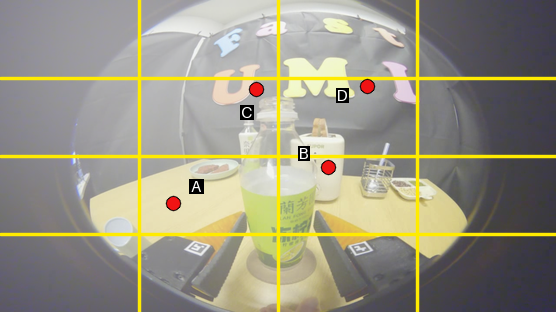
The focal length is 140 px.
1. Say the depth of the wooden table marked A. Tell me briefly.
About 26.3cm.
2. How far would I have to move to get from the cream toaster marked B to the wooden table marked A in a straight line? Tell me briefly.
Approximately 39.9cm.
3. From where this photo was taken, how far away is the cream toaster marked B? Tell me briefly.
Maybe 28.8cm.
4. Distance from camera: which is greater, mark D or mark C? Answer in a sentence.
It would be mark C.
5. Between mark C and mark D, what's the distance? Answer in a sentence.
My estimate is 52.2cm.
